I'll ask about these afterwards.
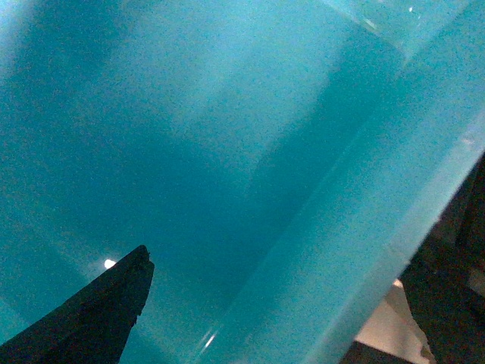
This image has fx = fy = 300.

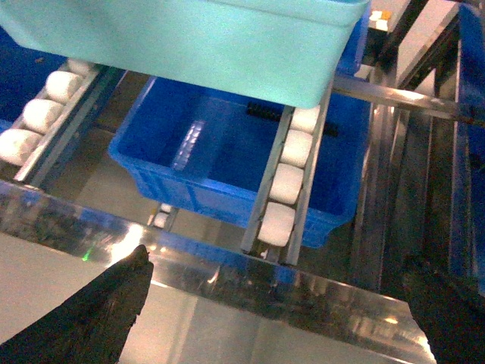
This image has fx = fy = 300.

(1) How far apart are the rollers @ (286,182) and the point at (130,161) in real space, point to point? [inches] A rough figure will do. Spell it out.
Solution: fourteen inches
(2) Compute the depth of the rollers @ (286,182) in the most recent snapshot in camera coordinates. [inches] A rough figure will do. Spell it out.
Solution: ten inches
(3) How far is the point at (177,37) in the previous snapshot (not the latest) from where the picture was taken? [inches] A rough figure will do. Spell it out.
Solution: six inches
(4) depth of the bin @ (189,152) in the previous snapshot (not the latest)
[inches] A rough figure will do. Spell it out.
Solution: six inches
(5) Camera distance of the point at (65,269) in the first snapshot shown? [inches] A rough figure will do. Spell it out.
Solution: six inches
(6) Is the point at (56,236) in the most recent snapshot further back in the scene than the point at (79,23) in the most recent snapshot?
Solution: no
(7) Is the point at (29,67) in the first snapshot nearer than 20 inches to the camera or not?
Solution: yes
